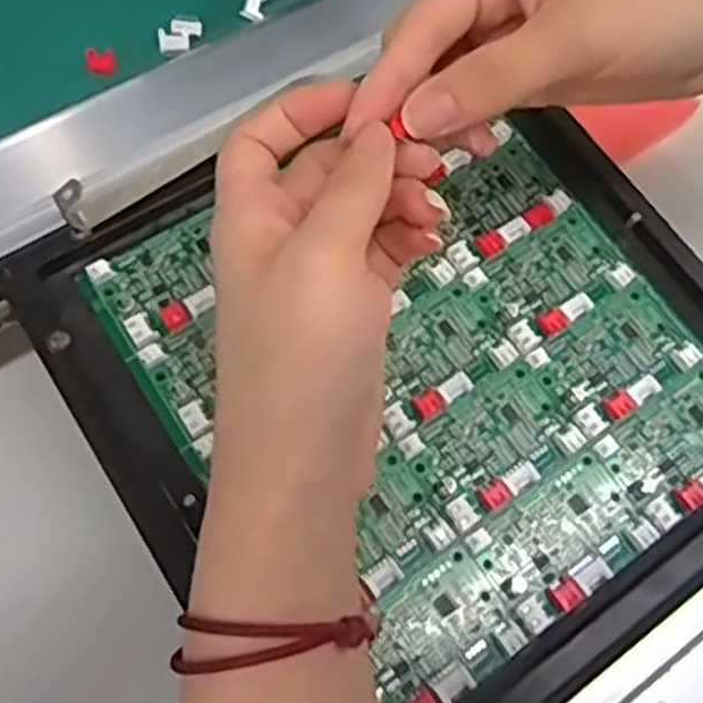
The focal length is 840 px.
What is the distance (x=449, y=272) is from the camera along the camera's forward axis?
1.050ft

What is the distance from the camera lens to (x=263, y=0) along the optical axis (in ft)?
1.166

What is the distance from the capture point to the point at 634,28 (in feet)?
0.715

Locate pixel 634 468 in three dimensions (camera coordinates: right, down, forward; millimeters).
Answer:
(101, 41, 300)

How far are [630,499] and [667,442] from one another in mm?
26

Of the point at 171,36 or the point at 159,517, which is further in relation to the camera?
the point at 171,36

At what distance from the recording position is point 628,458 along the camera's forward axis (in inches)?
11.86

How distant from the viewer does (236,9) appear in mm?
355

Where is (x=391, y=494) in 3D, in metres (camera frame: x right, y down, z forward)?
(0.014, 0.048, 0.293)

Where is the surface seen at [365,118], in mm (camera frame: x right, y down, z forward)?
(4, -67, 238)

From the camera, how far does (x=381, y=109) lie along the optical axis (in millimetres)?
238

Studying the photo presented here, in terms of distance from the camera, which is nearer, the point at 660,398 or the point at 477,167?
the point at 660,398

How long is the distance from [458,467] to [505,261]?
8.4 cm

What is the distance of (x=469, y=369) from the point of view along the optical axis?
310 millimetres

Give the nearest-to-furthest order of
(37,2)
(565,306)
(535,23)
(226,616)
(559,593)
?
(226,616) < (535,23) < (559,593) < (565,306) < (37,2)

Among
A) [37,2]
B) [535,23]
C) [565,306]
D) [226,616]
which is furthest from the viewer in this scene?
[37,2]

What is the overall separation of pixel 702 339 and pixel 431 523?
12.7 cm

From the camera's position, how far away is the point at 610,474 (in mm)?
299

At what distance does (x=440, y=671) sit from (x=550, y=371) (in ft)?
0.364

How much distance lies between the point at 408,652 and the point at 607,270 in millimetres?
159

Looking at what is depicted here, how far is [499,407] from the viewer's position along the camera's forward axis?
30.6 cm

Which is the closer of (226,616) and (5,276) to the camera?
(226,616)

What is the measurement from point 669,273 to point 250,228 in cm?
18.4
